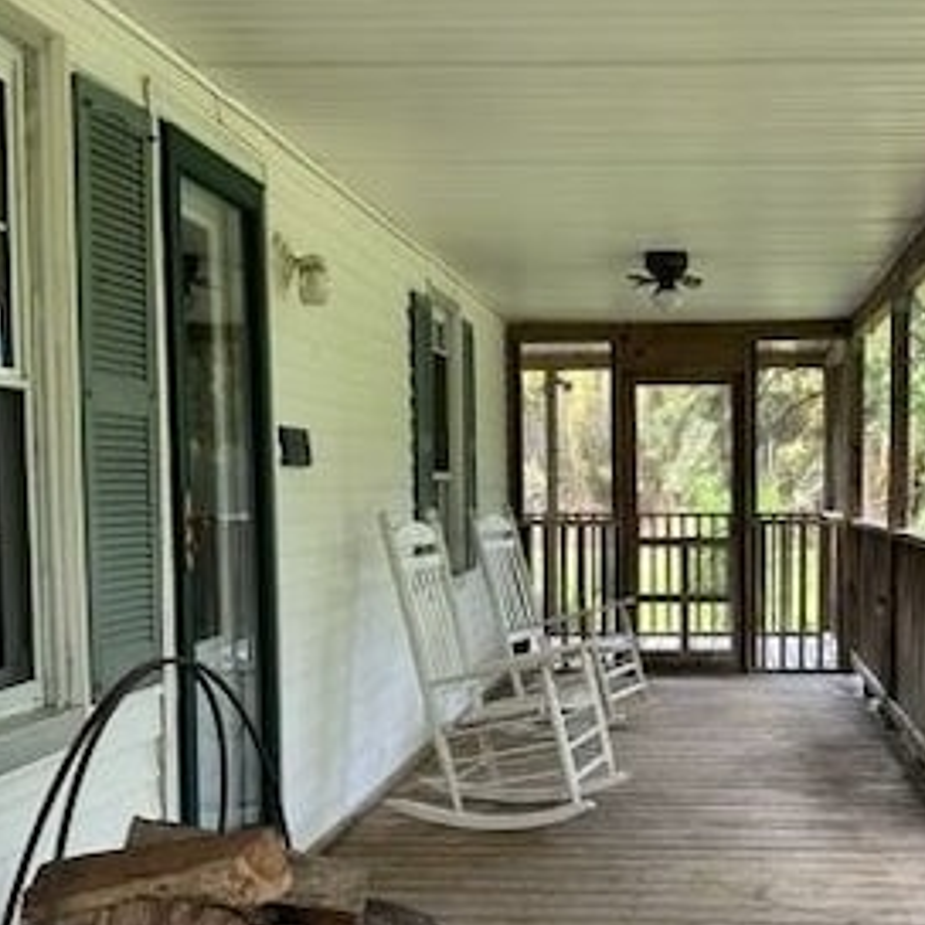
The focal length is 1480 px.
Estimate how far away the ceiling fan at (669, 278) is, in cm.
694.5
